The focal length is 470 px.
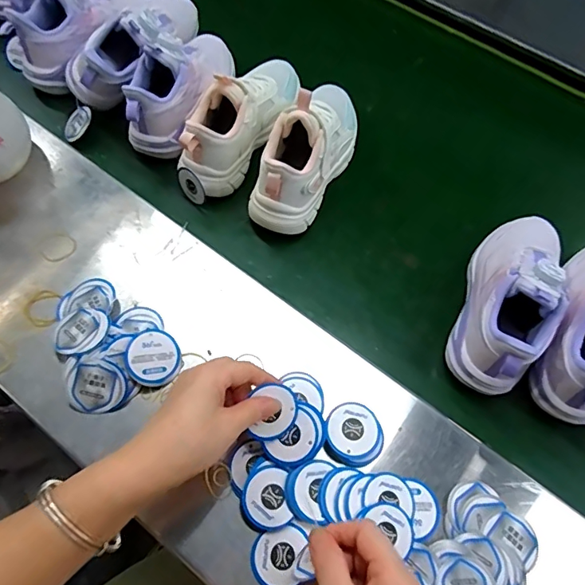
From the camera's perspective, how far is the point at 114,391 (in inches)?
16.78

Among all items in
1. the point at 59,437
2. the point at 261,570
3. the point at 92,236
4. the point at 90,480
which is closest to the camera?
the point at 90,480

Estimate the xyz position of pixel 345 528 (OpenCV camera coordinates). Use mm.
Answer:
(37, 163, 324)

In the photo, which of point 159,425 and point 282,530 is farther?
point 282,530

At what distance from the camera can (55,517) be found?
0.986 ft

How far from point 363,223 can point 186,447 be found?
359 mm

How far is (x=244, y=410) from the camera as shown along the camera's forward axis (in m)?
0.366

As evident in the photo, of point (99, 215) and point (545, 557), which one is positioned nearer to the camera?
point (545, 557)

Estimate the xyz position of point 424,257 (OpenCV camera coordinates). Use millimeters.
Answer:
(155, -42, 550)

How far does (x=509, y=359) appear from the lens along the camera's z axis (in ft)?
1.343

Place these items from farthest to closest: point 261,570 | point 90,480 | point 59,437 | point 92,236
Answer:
point 92,236, point 59,437, point 261,570, point 90,480

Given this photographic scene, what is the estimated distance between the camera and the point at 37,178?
555 millimetres

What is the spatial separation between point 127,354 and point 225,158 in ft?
0.834

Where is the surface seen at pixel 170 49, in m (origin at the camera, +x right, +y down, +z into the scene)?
(-0.146, -0.290, 0.561)

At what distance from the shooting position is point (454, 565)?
1.247 feet

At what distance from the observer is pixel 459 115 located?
67.7cm

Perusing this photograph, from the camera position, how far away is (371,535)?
309 millimetres

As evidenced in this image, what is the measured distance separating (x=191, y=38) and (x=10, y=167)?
1.008 feet

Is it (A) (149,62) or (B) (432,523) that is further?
(A) (149,62)

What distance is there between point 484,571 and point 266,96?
0.542 metres

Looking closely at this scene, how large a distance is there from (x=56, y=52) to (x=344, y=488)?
638 mm

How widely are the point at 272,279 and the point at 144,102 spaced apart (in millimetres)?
253

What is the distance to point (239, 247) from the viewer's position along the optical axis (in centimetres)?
55.9
